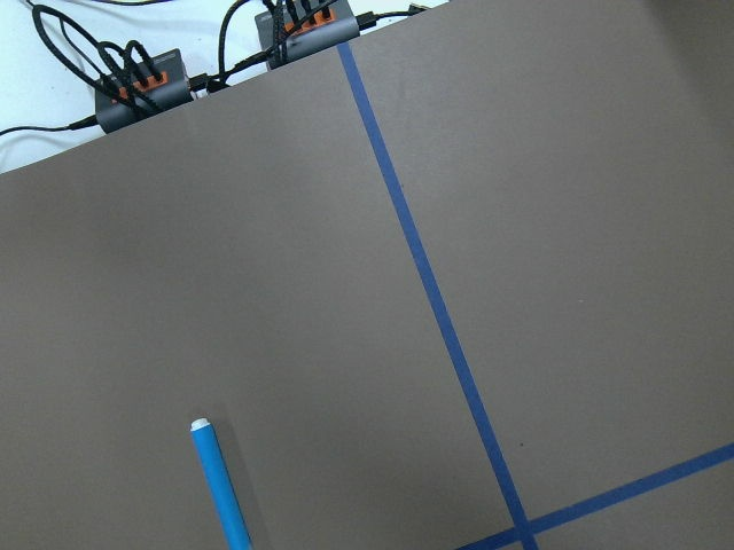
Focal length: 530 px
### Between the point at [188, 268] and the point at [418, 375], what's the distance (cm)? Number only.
19.8

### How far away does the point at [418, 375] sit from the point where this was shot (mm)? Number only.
400

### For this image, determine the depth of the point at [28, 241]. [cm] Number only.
42.9

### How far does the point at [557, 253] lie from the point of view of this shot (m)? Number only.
0.404

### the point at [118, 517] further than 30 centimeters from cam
yes

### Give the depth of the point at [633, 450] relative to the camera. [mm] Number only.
385

